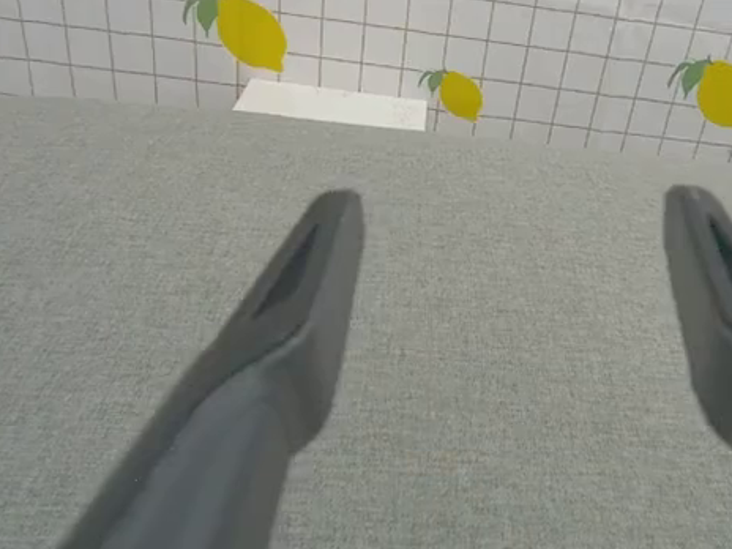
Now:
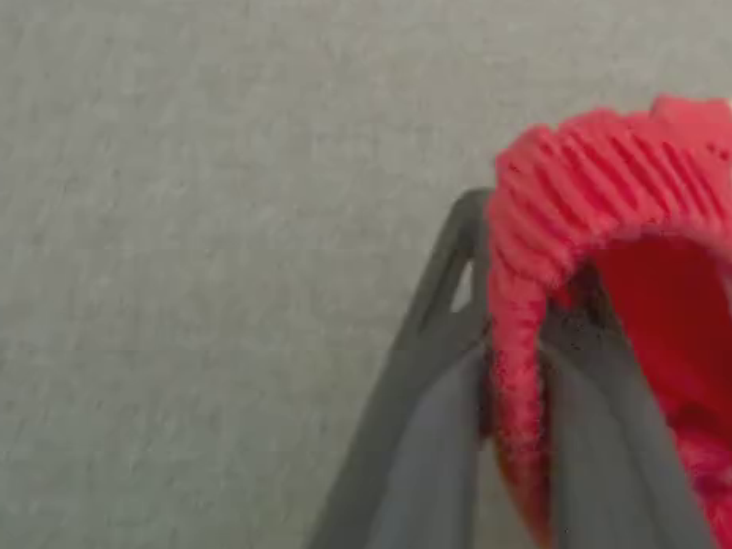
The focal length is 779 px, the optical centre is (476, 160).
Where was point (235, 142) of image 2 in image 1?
[497, 268]
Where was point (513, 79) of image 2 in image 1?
[649, 244]
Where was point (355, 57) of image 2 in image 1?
[554, 231]
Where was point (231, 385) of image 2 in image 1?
[519, 374]
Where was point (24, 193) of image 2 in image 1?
[393, 286]
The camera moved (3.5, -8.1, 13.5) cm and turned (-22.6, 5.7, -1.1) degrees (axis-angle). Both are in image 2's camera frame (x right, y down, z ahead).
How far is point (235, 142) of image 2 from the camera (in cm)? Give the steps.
In image 1: (497, 268)
Lens distortion: small
Without the rotation = (497, 268) rotated by (22.6, -5.7, 1.1) degrees = (419, -45)
Parallax in y = -45 - 142 = -187 px
Pixels from centre = -45 - 160 = -205 px
Depth = (focal length · move down - pixels from centre · move ahead) / parallax = (779 · (-8.1) - (-205) · 13.5) / (-187) = (-6309.9 - (-2767.5)) / (-187) = -3542.4 / (-187) = 18.9 cm
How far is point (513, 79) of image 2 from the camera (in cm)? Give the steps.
In image 1: (649, 244)
Lens distortion: small
Without the rotation = (649, 244) rotated by (22.6, -5.7, 1.1) degrees = (574, -66)
Parallax in y = -66 - 79 = -145 px
Pixels from centre = -66 - 160 = -226 px
Depth = (focal length · move down - pixels from centre · move ahead) / parallax = (779 · (-8.1) - (-226) · 13.5) / (-145) = (-6309.9 - (-3051)) / (-145) = -3258.9 / (-145) = 22.5 cm
